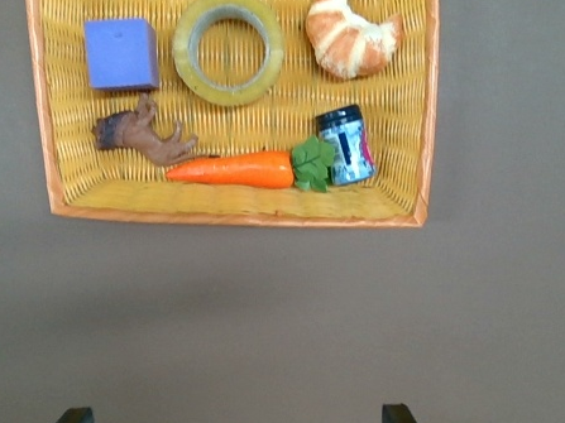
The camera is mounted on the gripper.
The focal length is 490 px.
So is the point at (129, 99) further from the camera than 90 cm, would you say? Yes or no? no
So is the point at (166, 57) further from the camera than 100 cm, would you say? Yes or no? no
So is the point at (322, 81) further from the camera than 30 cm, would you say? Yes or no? yes
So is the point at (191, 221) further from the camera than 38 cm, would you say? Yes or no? yes
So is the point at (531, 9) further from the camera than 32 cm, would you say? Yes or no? yes
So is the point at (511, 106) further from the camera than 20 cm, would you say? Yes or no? yes
